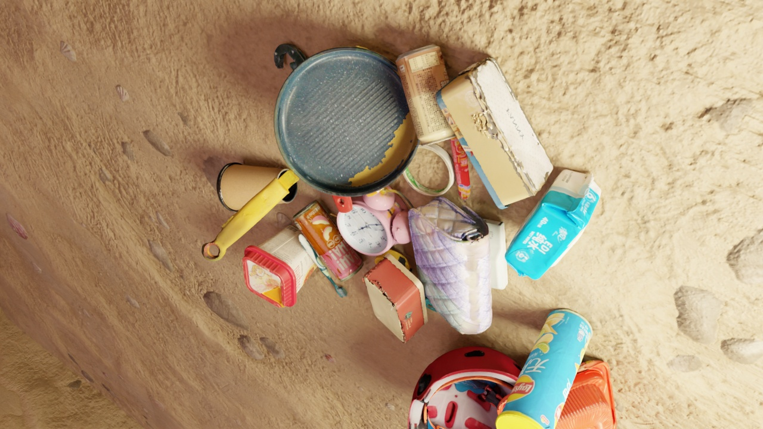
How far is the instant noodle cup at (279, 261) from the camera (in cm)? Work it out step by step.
Edge pixels: (262, 243), (293, 305)
Physical span across the view ≈ 13.2 cm
Span in pixels = √((293 - 262)² + (305 - 243)²) = 69 px
Focal length ≈ 550 px
Depth = focal length · physical span / span in pixels = 550 · 13.2 / 69 = 105.2 cm
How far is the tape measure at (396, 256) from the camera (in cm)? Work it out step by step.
Edge pixels: (374, 260), (411, 267)
Physical span across the view ≈ 6.5 cm
Span in pixels = √((411 - 374)² + (267 - 260)²) = 38 px
Depth = focal length · physical span / span in pixels = 550 · 6.5 / 38 = 94.1 cm
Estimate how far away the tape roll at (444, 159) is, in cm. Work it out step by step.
Edge pixels: (402, 173), (454, 173)
Physical span across the view ≈ 7.6 cm
Span in pixels = 454 - 402 = 52 px
Depth = focal length · physical span / span in pixels = 550 · 7.6 / 52 = 80.4 cm
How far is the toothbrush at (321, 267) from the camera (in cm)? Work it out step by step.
Edge pixels: (298, 235), (345, 296)
Physical span across the view ≈ 14.7 cm
Span in pixels = √((345 - 298)² + (296 - 235)²) = 77 px
Depth = focal length · physical span / span in pixels = 550 · 14.7 / 77 = 105.0 cm
